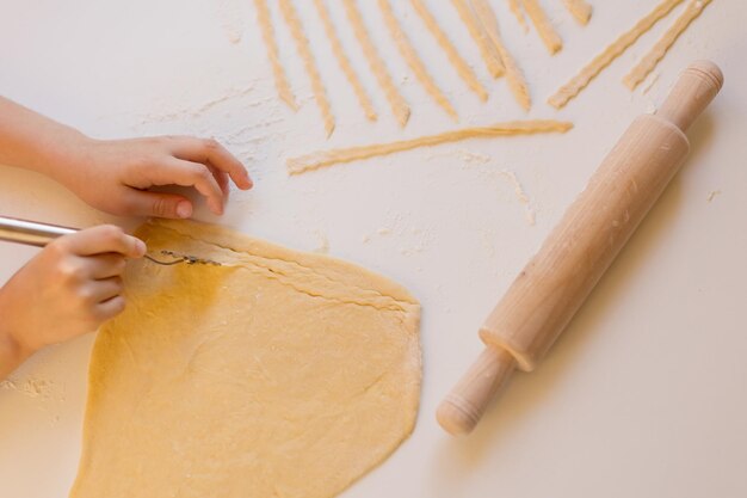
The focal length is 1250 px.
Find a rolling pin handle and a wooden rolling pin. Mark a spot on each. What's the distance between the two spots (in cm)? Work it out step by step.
Rolling pin handle: pixel (475, 391), depth ≈ 90.6 cm
Wooden rolling pin: pixel (580, 247), depth ≈ 92.0 cm
Difference in the image plane ≈ 13.0 cm
Depth difference = 92.0 − 90.6 = 1.4 cm
Straight-line distance = √(difference in the image plane² + depth difference²) = √(13.0² + 1.4²) = 13.1 cm
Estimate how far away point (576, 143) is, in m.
0.994
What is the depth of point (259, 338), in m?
0.970
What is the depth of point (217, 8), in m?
1.127
